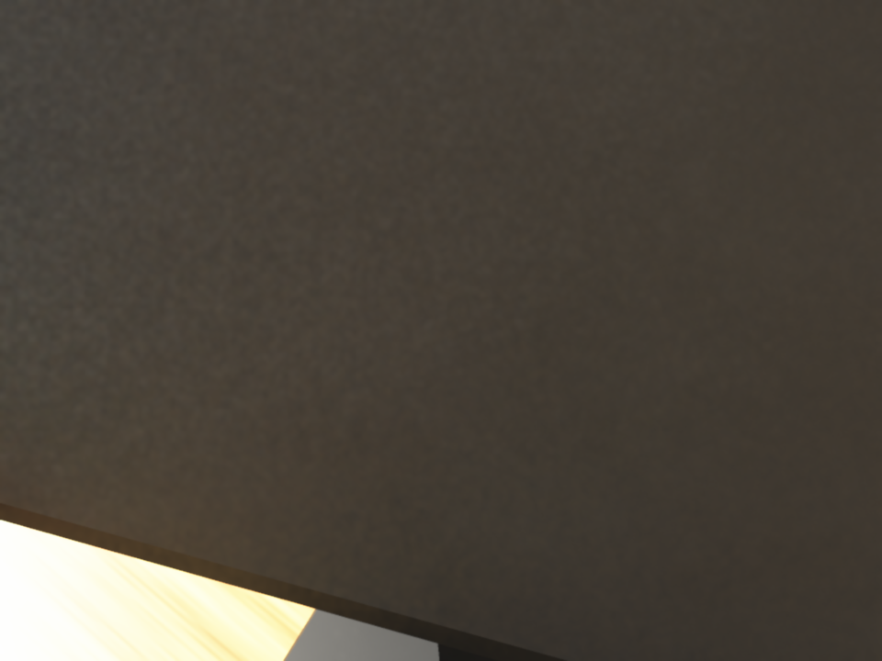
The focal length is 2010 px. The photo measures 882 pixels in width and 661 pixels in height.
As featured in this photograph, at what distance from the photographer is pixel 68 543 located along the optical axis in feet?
2.927

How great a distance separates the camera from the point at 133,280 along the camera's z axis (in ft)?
2.183

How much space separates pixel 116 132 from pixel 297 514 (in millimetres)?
159

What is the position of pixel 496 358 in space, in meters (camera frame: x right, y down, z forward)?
(0.017, 0.009, 0.620)

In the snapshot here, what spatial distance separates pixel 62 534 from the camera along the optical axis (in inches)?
30.49

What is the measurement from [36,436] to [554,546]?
205 millimetres

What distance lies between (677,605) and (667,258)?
0.142 meters

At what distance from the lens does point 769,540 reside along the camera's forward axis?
2.038 feet

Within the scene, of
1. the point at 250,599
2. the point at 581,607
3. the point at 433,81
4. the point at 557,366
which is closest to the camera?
the point at 433,81

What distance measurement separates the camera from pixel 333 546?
0.711 m

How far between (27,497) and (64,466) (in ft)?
0.103

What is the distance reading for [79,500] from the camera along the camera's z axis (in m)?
0.755

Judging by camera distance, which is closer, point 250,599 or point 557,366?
point 557,366

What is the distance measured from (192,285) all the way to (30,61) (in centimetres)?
8.9

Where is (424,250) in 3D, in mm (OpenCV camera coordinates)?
(-5, -24, 604)

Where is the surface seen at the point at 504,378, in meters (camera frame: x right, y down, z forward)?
(0.020, 0.015, 0.624)

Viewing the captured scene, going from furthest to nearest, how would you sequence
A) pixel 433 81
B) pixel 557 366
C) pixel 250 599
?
pixel 250 599 > pixel 557 366 > pixel 433 81

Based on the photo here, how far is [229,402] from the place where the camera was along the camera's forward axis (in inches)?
26.95

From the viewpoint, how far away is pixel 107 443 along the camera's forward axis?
2.383ft

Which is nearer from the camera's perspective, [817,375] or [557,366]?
[817,375]

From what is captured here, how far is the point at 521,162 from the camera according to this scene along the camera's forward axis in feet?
1.863

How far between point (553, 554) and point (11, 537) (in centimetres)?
32.6
